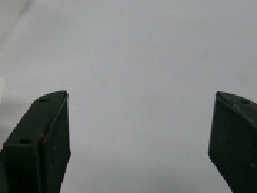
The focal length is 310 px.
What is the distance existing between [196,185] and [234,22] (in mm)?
143

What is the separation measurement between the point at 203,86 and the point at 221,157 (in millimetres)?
108

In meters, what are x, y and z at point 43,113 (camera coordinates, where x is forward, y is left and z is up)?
(0.086, 0.024, -0.005)

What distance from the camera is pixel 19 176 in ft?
0.232

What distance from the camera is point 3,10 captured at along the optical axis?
0.243 m

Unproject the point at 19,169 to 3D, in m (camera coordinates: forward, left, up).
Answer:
(0.070, 0.025, -0.017)

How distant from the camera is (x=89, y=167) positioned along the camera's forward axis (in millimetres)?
165

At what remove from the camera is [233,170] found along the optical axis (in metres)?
0.090

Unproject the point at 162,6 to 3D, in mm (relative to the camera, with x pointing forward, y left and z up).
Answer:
(266, -28, 76)

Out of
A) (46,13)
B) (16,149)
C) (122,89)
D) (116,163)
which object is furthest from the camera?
(46,13)

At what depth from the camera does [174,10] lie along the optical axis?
260 mm

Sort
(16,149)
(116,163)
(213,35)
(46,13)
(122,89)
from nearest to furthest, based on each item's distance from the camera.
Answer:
(16,149) → (116,163) → (122,89) → (213,35) → (46,13)

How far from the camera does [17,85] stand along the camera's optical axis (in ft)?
0.700

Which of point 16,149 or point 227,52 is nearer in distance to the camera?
point 16,149

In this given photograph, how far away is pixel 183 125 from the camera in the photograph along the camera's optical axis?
0.180m

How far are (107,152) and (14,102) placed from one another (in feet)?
0.249

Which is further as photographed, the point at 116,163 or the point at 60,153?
the point at 116,163

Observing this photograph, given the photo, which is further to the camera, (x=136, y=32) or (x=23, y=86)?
(x=136, y=32)

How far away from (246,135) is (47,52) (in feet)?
0.603

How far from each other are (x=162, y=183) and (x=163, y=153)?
0.70 inches

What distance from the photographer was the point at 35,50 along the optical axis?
239 millimetres

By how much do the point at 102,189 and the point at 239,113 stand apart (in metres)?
0.092

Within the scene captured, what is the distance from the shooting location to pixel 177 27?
0.245 m
